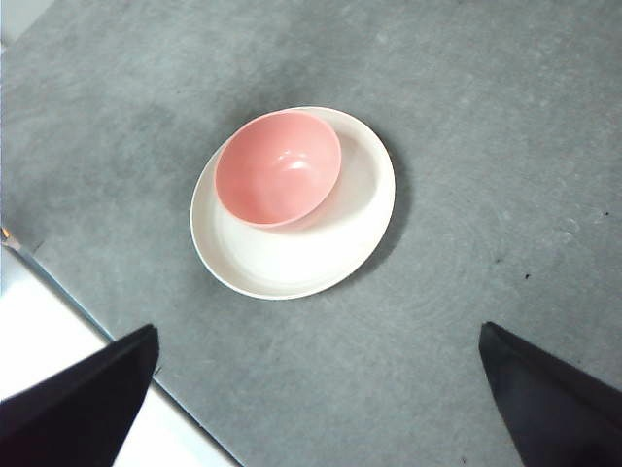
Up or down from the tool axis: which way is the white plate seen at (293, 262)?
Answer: Down
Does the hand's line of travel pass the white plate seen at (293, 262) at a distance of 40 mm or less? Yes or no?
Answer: No
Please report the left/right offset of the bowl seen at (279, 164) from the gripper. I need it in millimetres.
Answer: Left by 40 mm
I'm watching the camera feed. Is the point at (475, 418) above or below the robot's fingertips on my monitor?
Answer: Below
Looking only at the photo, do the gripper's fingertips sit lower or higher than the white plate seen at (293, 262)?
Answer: Lower
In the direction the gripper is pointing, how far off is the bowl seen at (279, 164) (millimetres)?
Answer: 331 mm
